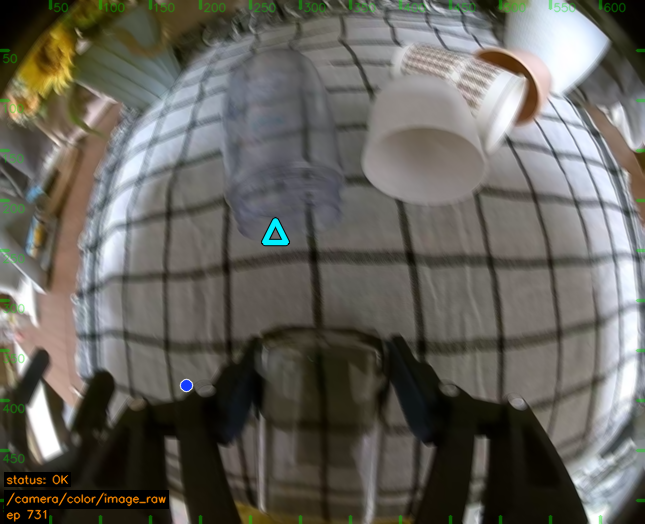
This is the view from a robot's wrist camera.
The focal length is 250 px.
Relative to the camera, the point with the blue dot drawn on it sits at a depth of fifteen centimetres.
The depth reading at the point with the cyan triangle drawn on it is sixteen centimetres.
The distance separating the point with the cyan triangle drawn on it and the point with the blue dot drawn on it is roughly thirteen centimetres.
